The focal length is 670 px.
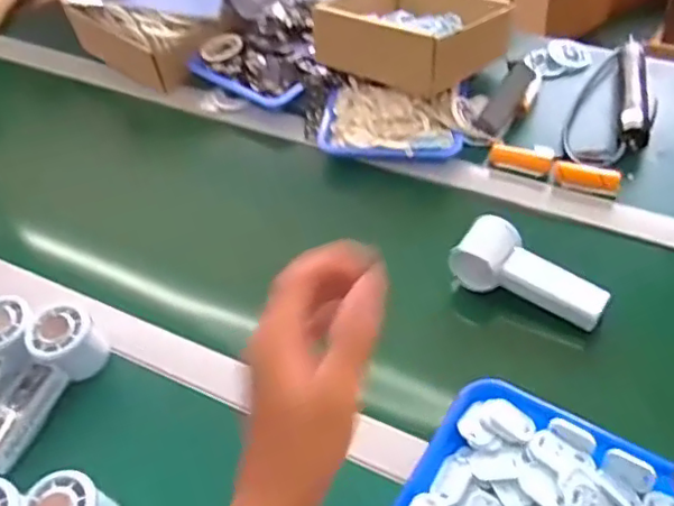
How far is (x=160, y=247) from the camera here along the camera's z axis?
1.648 meters

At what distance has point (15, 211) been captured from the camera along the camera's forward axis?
1562mm

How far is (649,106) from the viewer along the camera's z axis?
796mm

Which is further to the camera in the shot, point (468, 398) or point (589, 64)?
point (589, 64)

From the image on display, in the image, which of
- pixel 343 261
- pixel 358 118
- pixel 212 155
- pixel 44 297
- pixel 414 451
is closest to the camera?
pixel 343 261

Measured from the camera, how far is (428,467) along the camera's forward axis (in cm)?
55.0

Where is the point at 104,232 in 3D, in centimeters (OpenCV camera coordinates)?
(-54.1, -4.8, 162.3)

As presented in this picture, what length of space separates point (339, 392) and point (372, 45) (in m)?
0.562

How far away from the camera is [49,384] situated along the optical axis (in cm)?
63.7

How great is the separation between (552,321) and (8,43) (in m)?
0.897

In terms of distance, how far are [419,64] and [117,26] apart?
42.7 cm

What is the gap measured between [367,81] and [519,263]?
0.333m

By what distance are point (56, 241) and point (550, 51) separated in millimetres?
1202

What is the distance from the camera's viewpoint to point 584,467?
527 mm

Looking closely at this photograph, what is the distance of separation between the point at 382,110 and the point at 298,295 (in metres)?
0.504

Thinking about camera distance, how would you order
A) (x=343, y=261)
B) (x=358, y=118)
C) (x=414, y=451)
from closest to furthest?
(x=343, y=261) < (x=414, y=451) < (x=358, y=118)

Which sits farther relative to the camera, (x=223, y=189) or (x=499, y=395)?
(x=223, y=189)

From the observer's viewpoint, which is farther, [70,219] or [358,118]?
[70,219]

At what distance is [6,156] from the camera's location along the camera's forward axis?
1510 mm

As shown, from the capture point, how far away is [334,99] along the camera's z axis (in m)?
0.880

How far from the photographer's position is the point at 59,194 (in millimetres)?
1572

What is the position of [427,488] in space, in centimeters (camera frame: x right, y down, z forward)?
(7.4, 19.0, 54.1)

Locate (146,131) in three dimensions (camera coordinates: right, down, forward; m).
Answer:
(-0.423, -0.271, 1.537)
